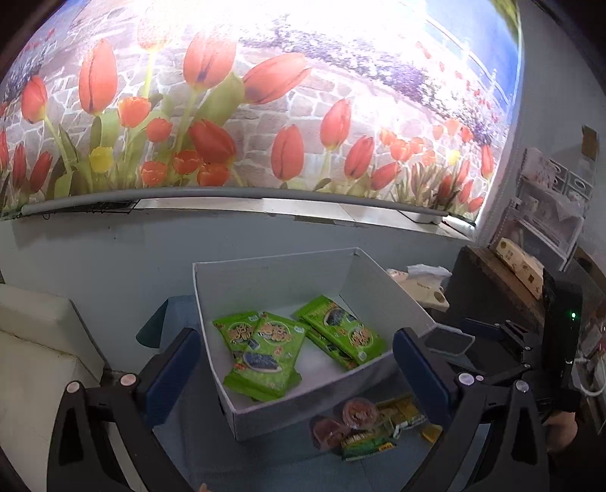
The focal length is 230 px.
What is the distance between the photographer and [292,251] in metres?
0.51

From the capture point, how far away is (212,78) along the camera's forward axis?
0.830 feet

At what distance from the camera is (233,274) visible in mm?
326

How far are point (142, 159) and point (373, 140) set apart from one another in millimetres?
422

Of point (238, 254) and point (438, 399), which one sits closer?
point (438, 399)

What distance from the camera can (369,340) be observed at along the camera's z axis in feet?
1.16

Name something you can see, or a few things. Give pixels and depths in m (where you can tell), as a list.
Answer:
- white box (273,282): 0.369 m
- cream sofa (38,360)

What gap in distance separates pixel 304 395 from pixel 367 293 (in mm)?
263

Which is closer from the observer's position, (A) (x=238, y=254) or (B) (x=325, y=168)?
(B) (x=325, y=168)

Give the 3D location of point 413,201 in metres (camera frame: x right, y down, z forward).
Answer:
(0.295, -0.155, 0.539)

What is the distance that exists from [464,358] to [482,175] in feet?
1.96

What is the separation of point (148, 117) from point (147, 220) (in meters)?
0.20

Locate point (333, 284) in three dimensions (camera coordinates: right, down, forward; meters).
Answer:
(0.066, 0.043, 0.442)

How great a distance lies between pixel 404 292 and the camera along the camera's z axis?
0.33 meters

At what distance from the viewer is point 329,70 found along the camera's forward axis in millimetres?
291

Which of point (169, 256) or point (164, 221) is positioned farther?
point (169, 256)

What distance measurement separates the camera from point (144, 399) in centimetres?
5.6

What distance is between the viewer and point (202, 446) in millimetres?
193
